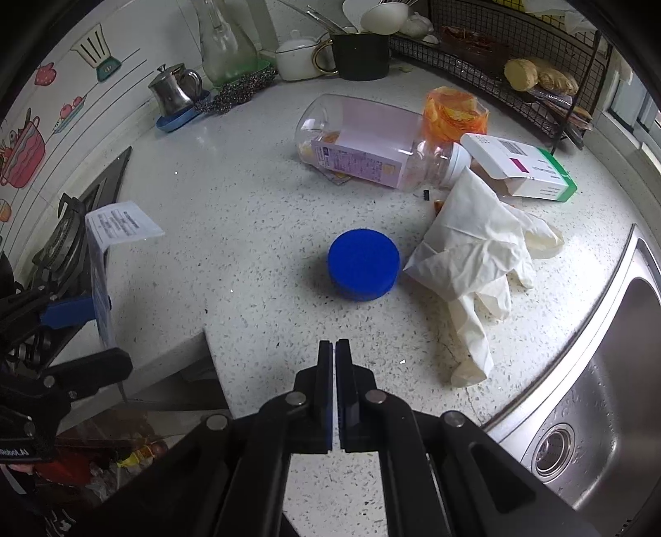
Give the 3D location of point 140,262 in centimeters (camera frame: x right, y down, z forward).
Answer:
(-17.1, -1.5, 18.0)

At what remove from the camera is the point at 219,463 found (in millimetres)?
45

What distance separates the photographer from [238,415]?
0.457 ft

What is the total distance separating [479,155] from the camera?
0.14m

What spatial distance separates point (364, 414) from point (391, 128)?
0.623ft

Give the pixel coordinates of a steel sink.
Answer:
[612,372]

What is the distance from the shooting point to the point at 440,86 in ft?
0.88

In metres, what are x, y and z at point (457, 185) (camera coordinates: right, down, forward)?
(0.072, -0.054, 0.126)

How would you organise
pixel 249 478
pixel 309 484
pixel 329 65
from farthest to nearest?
1. pixel 329 65
2. pixel 309 484
3. pixel 249 478

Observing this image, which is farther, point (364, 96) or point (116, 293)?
point (364, 96)

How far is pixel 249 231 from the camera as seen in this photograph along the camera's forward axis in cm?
18.6

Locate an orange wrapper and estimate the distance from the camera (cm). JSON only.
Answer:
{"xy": [452, 112], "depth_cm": 15.6}

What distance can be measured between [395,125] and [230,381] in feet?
0.72

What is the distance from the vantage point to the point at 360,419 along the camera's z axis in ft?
0.23

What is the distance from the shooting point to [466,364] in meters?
0.12

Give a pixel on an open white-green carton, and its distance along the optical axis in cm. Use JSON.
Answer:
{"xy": [525, 169], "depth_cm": 12.9}

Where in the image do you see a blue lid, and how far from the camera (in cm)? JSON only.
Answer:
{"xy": [364, 264], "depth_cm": 14.2}

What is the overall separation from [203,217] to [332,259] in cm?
12.6

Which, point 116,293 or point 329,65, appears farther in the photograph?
point 329,65

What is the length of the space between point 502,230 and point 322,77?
1.082 ft

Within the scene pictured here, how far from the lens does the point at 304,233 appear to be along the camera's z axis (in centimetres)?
18.1
